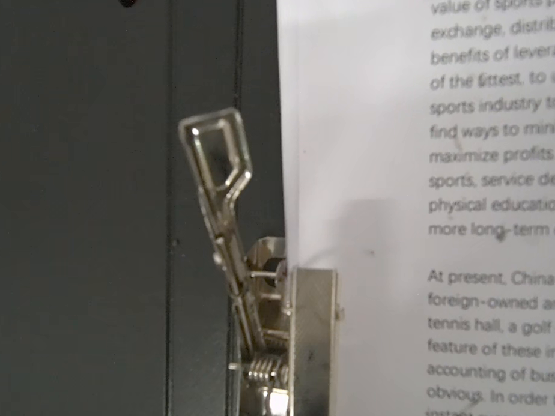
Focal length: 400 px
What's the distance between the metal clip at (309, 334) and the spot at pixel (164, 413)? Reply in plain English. Somewhere around 69mm.
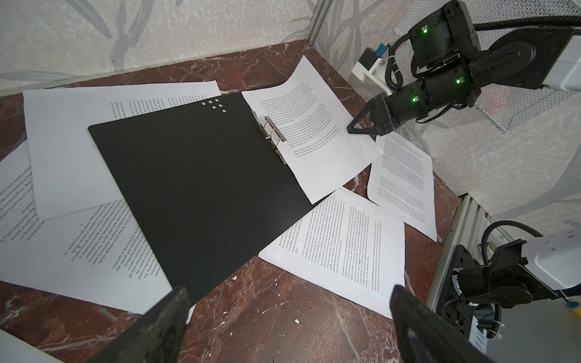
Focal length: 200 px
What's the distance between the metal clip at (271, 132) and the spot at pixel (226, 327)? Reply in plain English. Somewhere around 328mm.
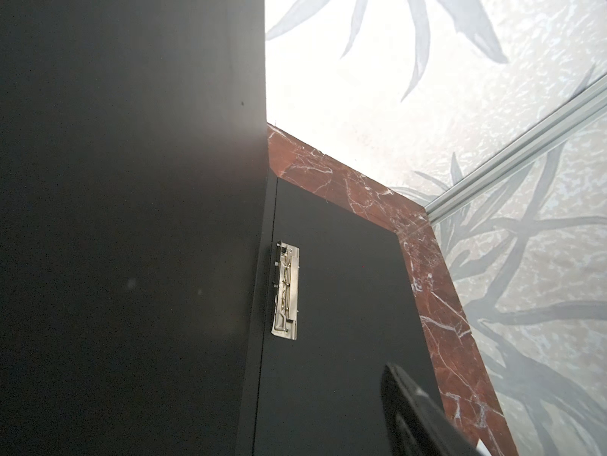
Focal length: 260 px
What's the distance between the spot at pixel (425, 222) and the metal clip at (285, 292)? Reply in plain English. Somewhere around 405mm.
